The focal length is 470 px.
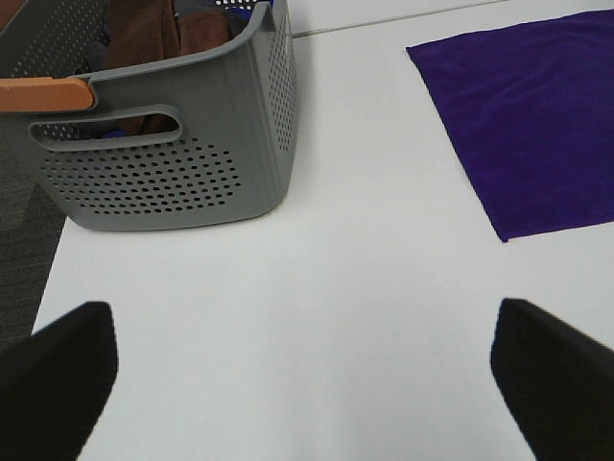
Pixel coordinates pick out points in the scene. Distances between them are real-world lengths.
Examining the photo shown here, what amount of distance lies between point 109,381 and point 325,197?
0.387m

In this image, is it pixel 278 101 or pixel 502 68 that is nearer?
pixel 278 101

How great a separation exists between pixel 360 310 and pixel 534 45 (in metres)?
0.425

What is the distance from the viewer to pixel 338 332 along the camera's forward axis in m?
0.395

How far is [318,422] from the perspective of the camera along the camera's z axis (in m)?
0.352

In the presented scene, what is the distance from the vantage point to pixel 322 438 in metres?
0.344

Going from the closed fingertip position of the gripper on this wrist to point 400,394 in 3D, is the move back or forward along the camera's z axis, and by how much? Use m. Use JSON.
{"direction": "forward", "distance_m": 0.235}

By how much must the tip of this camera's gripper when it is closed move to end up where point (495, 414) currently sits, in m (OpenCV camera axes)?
(0.134, 0.112, 0.215)

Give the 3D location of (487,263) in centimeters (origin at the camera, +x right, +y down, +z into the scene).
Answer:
(15.8, 4.7, 41.2)

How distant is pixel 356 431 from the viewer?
0.344 m

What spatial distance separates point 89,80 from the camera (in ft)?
1.097

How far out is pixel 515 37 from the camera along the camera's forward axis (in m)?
0.616

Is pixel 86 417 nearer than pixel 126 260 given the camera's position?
Yes

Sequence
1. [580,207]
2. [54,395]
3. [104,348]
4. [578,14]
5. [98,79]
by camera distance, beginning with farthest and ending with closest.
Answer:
[578,14]
[580,207]
[98,79]
[104,348]
[54,395]

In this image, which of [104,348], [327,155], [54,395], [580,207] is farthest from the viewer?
[327,155]

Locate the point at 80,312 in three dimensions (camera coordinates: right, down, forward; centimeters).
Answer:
(-5.0, 2.3, 10.7)

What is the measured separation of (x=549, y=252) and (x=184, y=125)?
12.74 inches

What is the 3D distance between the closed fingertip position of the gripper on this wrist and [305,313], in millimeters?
296

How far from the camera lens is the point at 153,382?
0.392 metres

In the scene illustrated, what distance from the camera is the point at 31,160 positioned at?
42.3 centimetres

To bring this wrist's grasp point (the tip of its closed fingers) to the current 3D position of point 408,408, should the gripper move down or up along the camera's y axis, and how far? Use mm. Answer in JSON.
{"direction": "down", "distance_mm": 113}

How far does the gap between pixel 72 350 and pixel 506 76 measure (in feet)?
1.911

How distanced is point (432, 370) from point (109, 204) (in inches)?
13.00

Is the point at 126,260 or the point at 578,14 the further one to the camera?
the point at 578,14

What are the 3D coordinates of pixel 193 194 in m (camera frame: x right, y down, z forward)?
(-0.106, -0.014, 0.448)

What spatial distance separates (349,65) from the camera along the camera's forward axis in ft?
2.092

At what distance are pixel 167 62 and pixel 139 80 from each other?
0.026 m
